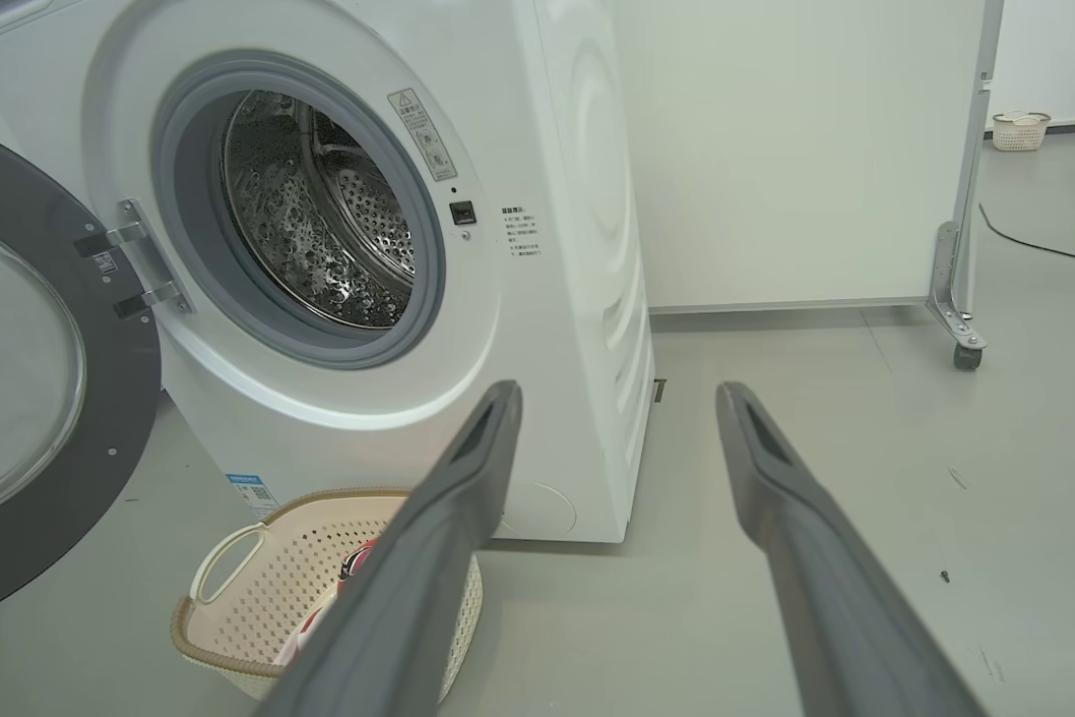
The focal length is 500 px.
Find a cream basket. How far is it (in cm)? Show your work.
Pixel: (244, 585)
Edges: (206, 666), (332, 491)
Size in the image = sqrt((332 - 206)**2 + (666 - 491)**2) = 216 px
Real size ~ 23.9 cm
Distance from the camera = focal length * real size / size in the image = 500 * 23.9 / 216 = 55.3 cm
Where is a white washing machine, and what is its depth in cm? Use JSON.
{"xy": [570, 239], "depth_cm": 48.4}
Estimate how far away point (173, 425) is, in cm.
123.0
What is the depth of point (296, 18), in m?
0.416
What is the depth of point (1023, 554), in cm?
60.3
